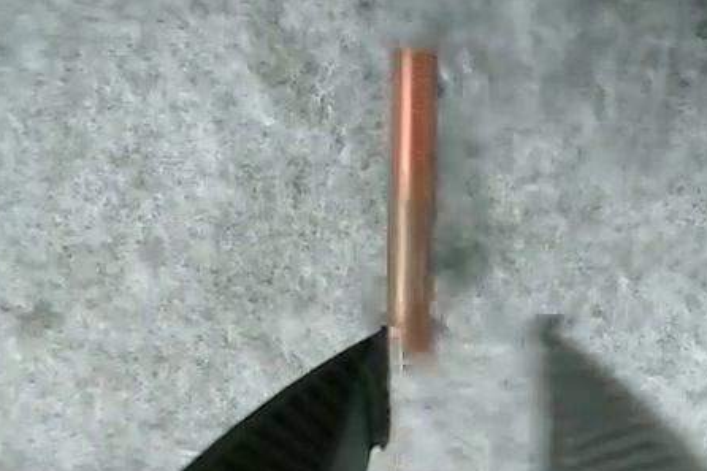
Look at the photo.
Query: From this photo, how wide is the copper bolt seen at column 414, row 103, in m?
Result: 0.011
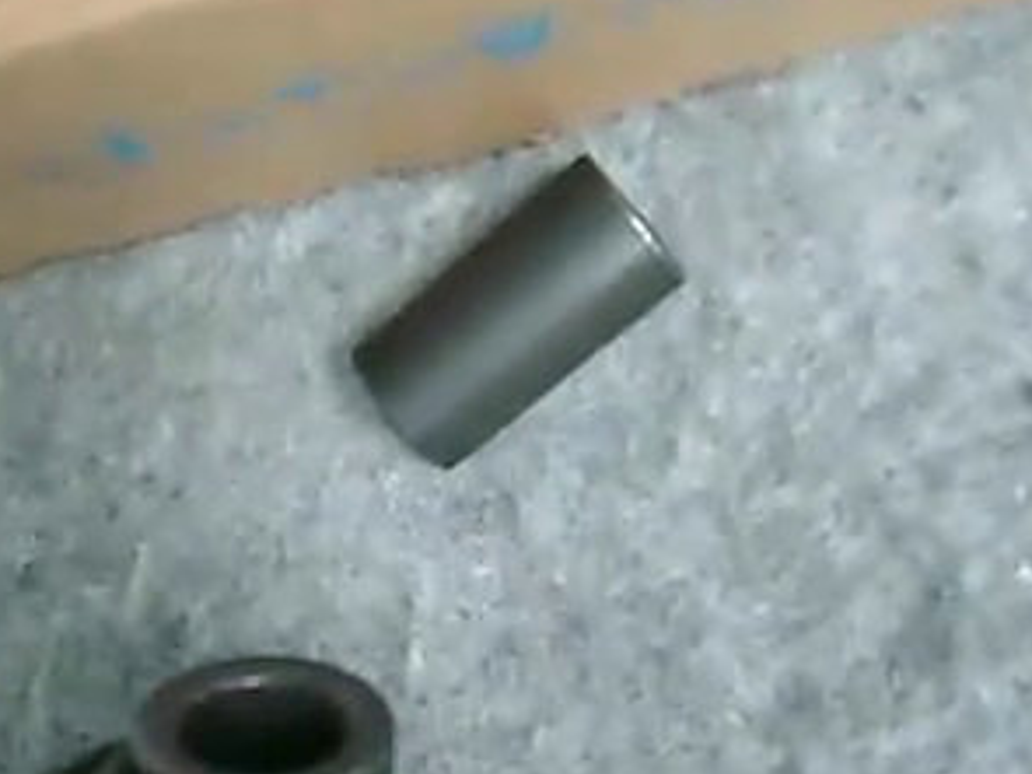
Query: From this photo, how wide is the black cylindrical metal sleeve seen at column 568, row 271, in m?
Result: 0.017
